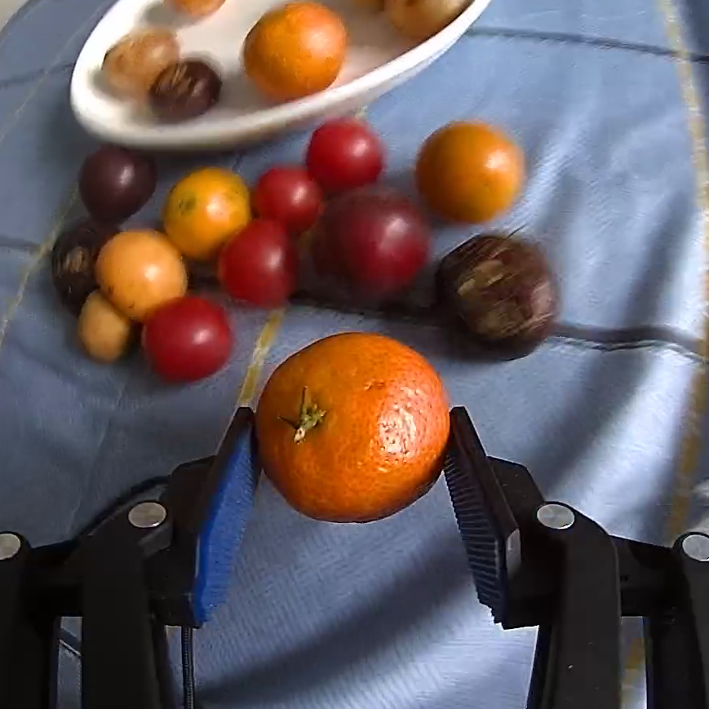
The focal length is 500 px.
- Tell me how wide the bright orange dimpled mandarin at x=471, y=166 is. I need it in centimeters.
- 3.6 centimeters
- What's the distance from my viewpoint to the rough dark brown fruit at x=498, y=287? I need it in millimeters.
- 147 millimeters
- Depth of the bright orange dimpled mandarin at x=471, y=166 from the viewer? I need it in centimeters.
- 15.9 centimeters
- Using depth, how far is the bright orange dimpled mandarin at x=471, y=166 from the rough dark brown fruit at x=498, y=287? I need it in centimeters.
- 4.2 centimeters
